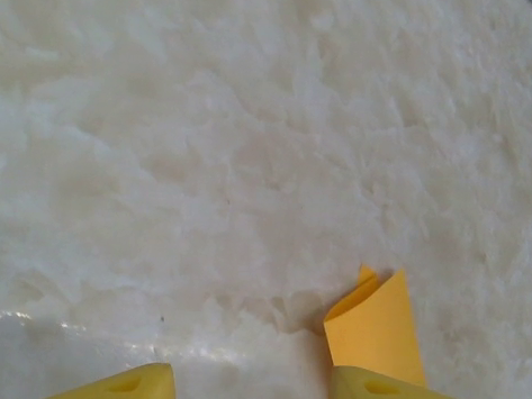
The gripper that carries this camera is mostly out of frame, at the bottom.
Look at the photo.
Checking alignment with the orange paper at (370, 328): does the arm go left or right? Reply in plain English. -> Compared with the jaws, the orange paper at (370, 328) is off to the right.
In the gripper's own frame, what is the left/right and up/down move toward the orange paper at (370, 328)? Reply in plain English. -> To line the gripper up with the orange paper at (370, 328) in its own frame, it should move 7.7 cm right and 11.5 cm down.
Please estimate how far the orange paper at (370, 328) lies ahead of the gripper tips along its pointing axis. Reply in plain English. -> For the fingertips to be even with the orange paper at (370, 328), the arm must advance 16.0 cm.
